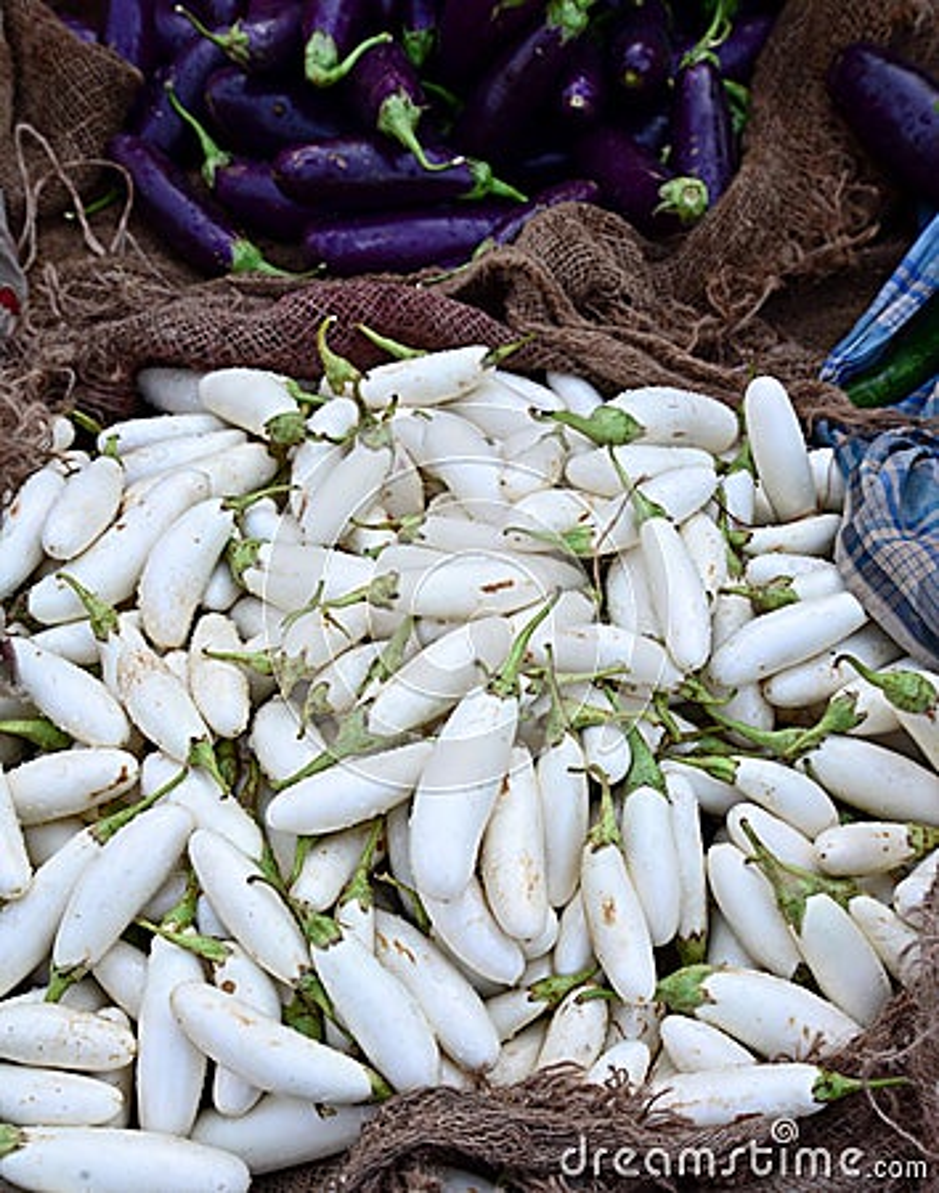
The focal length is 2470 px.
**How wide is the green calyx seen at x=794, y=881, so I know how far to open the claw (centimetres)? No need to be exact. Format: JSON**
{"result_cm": 2}

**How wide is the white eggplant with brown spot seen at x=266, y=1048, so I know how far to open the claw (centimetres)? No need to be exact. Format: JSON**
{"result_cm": 3}

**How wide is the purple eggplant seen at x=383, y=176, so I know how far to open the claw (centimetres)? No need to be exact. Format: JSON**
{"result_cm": 4}

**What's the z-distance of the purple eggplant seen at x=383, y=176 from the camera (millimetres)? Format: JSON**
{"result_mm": 1606}

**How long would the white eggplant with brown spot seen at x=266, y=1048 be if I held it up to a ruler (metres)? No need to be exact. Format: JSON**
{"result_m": 0.10}

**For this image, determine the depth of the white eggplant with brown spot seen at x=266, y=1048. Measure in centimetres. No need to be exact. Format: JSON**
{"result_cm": 112}

